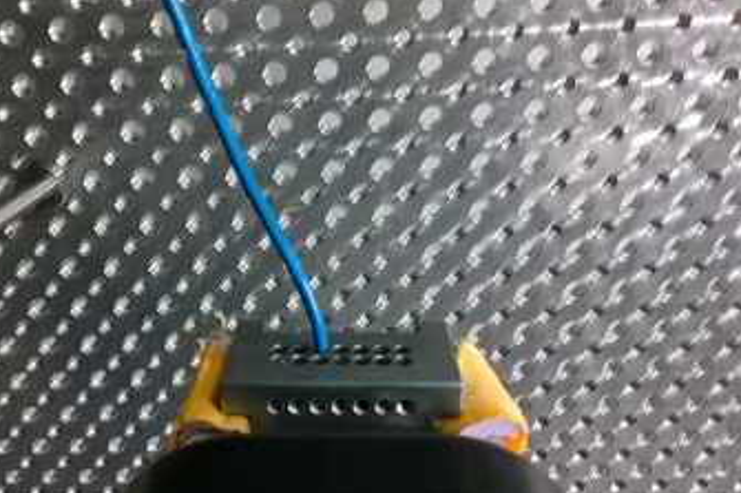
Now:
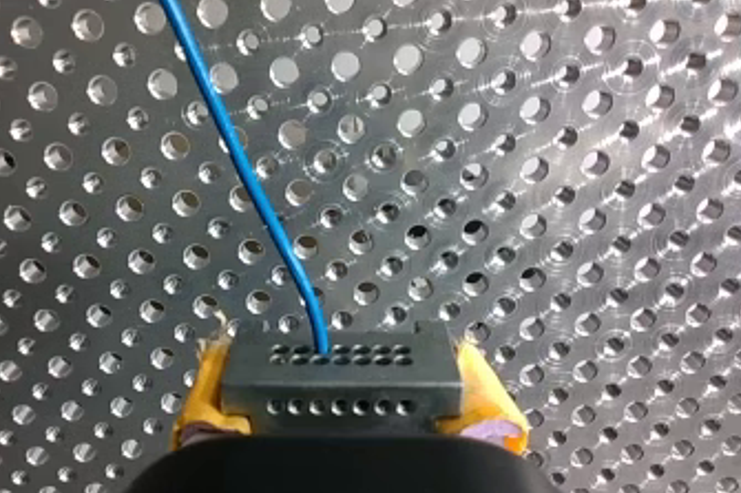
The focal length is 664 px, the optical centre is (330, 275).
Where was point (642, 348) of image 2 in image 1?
out of view
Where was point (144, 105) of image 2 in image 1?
[57, 425]
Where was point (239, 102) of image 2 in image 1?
[119, 428]
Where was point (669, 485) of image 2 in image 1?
out of view
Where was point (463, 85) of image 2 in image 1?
hidden
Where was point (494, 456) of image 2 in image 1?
on the gripper
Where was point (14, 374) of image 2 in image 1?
out of view
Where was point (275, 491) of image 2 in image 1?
on the gripper
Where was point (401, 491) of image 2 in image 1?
on the gripper
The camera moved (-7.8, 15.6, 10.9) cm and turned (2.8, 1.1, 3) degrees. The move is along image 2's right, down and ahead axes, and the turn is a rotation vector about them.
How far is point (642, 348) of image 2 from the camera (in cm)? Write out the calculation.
Same point in image 1: out of view, so can't triangulate
Depth ≈ 25.2 cm
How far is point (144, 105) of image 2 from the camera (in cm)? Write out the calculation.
Same point in image 1: (57, 425)
Lens distortion: small
Corrected for the turn = (57, 425) rotated by (-2.8, -1.1, -3) degrees = (48, 476)
Disparity in y = 476 - 105 = 371 px
Pixels from centre = 476 - 275 = 201 px
Depth = (focal length × move down - pixels from centre × move ahead) / disparity = (664 × 15.6 - 201 × 10.9) / 371 = (10358.4 - 2190.9) / 371 = 8167.5 / 371 = 22.0 cm
